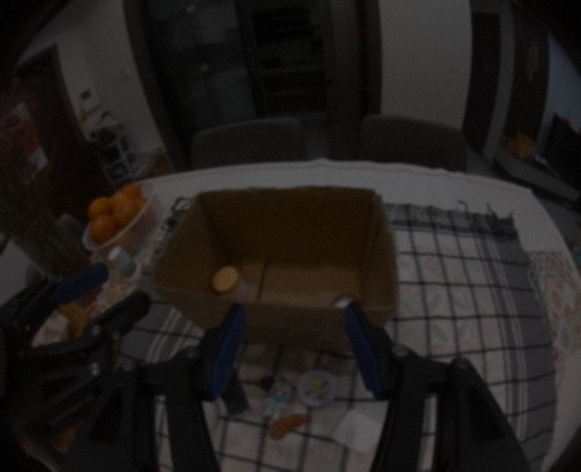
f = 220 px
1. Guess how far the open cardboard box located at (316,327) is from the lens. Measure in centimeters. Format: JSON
{"estimate_cm": 19.2}
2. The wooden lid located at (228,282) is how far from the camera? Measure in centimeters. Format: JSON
{"estimate_cm": 30.2}
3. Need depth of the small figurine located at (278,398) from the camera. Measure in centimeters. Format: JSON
{"estimate_cm": 22.4}
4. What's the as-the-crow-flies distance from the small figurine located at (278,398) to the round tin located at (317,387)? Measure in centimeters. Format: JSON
{"estimate_cm": 4.8}
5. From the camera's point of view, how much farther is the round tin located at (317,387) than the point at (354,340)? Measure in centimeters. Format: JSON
{"estimate_cm": 13.3}
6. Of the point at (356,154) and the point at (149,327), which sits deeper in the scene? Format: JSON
{"estimate": "point at (356,154)"}
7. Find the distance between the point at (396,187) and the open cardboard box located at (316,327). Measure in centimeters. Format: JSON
{"estimate_cm": 42.2}
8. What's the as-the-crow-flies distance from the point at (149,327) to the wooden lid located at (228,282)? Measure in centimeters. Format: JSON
{"estimate_cm": 18.7}
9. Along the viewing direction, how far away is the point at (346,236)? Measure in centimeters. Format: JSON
{"estimate_cm": 30.4}
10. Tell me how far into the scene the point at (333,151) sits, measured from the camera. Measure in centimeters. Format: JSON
{"estimate_cm": 163.4}
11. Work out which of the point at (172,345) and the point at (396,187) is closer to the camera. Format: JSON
{"estimate": "point at (172,345)"}
